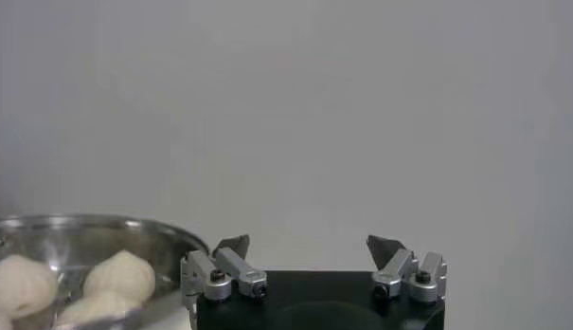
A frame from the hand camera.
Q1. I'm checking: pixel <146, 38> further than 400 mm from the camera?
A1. Yep

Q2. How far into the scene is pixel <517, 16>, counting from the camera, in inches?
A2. Approx. 16.4 in

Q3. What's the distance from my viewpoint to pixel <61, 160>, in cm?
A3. Approx. 79.8 cm

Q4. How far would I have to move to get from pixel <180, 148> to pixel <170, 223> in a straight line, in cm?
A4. Approx. 15.5 cm

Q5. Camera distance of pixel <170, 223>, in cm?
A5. Approx. 65.0 cm

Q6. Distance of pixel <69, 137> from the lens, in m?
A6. Approx. 0.787 m

